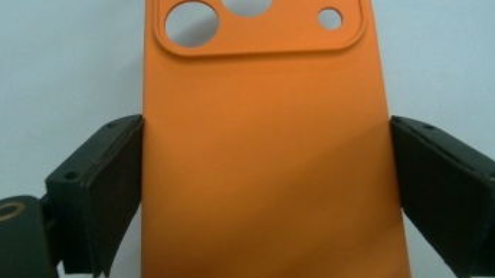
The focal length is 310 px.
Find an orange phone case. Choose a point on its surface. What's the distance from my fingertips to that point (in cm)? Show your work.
Where the fingertips would meet: pixel (260, 133), depth ≈ 11.2 cm
Orange phone case: pixel (272, 211), depth ≈ 7.8 cm
Ahead = object depth − fingertip depth = 7.8 − 11.2 = -3.4 cm
Right of the fingertips ≈ 0.0 cm
Down from the fingertips ≈ 1.7 cm
Distance = √(ahead² + right² + down²) = √((-3.4)² + 0.0² + 1.7²) = 3.8 cm
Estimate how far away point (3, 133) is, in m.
0.14
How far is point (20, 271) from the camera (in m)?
0.04
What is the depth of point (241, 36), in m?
0.09
